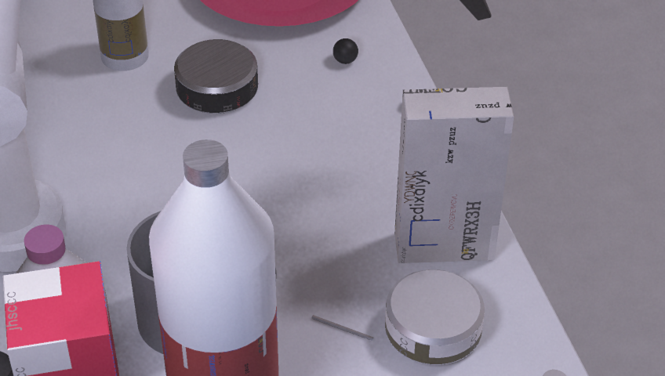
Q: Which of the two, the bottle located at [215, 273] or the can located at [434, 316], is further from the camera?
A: The can.
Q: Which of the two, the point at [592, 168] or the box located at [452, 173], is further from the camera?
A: The point at [592, 168].
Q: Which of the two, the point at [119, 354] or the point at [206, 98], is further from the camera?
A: The point at [206, 98].
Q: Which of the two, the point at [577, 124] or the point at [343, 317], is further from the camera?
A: The point at [577, 124].
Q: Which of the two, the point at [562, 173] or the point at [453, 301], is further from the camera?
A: The point at [562, 173].
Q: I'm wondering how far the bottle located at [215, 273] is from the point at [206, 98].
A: 0.47 metres.
